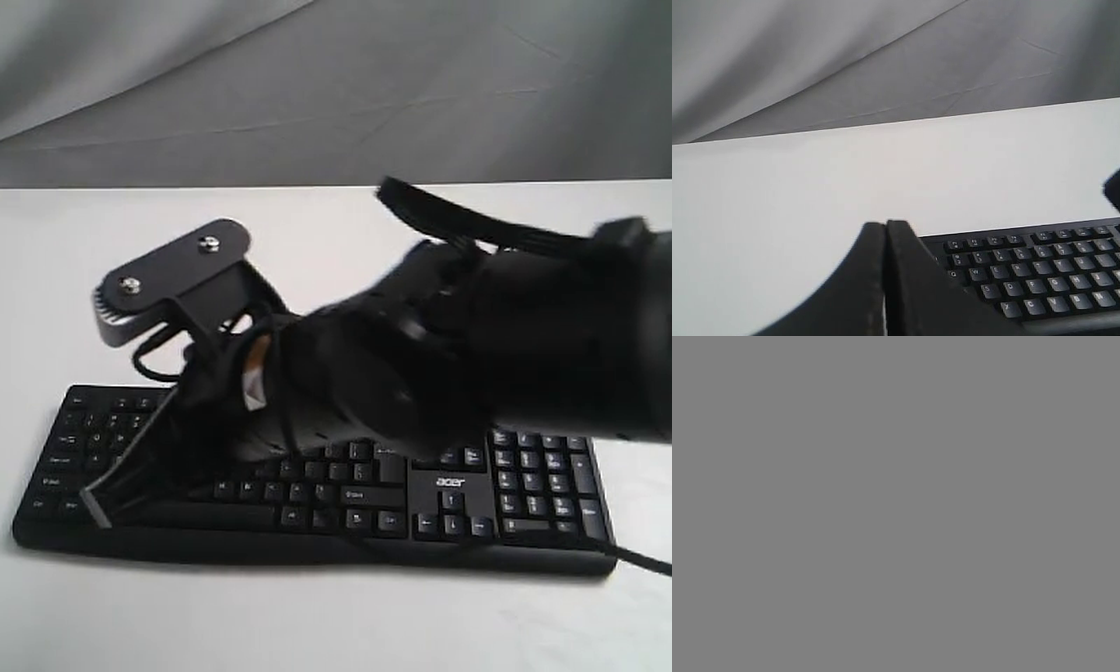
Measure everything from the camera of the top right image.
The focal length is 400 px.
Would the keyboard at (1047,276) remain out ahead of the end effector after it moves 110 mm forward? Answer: Yes.
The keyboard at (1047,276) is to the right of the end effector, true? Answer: Yes.
